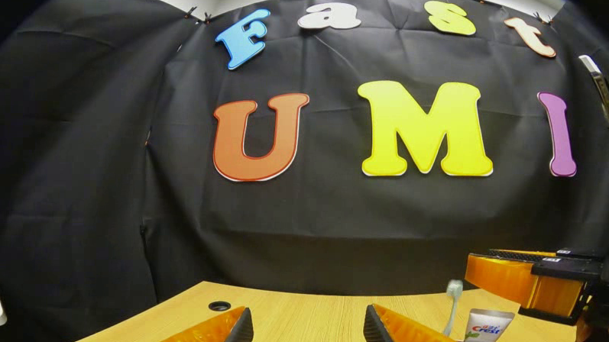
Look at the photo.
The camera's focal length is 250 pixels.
**In three-dimensional space, how far apart are the spot at pixel (192,194) and the spot at pixel (228,196)? A rough figure will do.**
around 11 centimetres

**Give me the depth of the spot at pixel (192,194). A rough figure will do.**
around 64 centimetres

**How far are the spot at pixel (416,315) and the spot at pixel (300,298) from each other? A rough figure will do.**
around 26 centimetres

**Let me know the depth of the spot at pixel (416,315). A rough figure will do.**
around 37 centimetres

